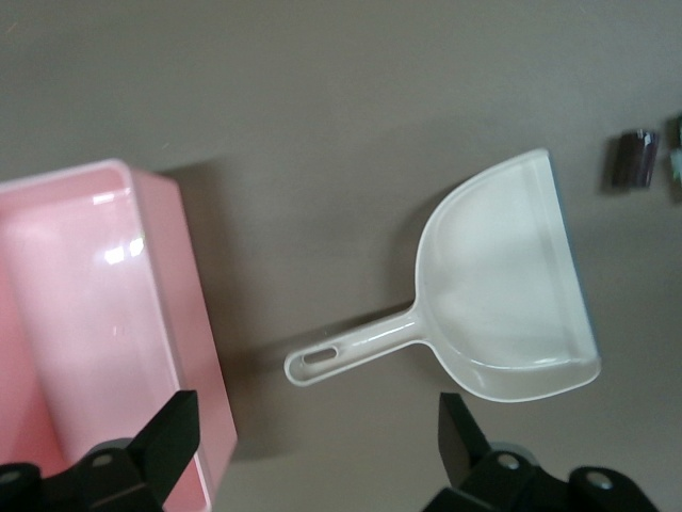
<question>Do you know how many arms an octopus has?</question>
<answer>An octopus has eight arms.</answer>
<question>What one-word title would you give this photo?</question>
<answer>Dustpan</answer>
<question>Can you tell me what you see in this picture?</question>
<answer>A white dustpan lies on a grey surface beside a pink plastic bin, with a small dark object near the right edge and my black gripper fingers at the bottom.</answer>
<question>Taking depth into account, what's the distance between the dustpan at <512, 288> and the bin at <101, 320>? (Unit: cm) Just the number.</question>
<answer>44.5</answer>
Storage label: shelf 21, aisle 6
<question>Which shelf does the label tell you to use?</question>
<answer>The label says to use shelf 21.</answer>
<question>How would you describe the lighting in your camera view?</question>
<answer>The lighting is rather dim, with soft shadows and a few bright reflections on the shiny plastic.</answer>
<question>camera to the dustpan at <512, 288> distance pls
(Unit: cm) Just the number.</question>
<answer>42.0</answer>
